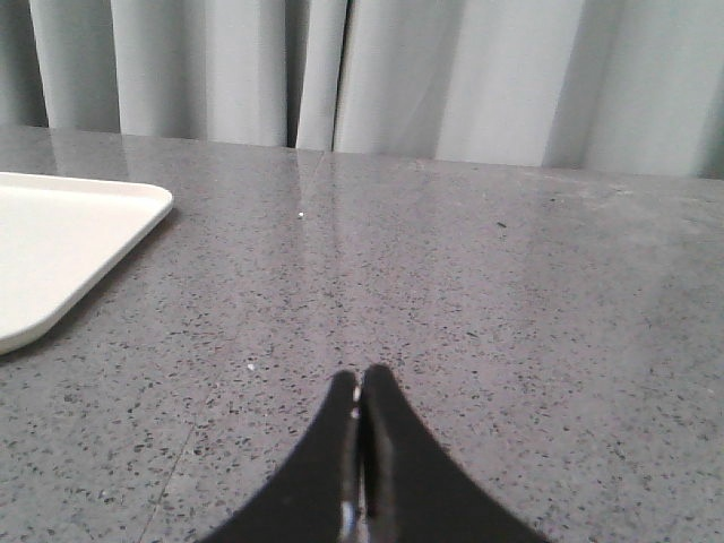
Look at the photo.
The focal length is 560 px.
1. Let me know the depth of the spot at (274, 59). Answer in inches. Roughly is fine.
around 23 inches
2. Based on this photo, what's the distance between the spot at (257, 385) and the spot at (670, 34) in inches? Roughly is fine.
around 23 inches
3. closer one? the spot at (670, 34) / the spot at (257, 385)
the spot at (257, 385)
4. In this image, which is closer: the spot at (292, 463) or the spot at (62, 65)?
the spot at (292, 463)
